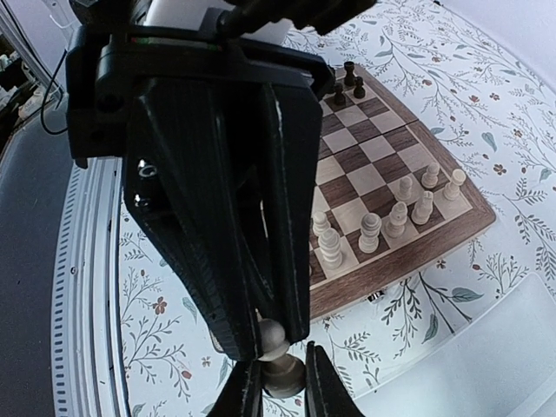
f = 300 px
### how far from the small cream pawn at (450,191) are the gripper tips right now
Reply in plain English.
Right now, the small cream pawn at (450,191) is 228 millimeters from the gripper tips.

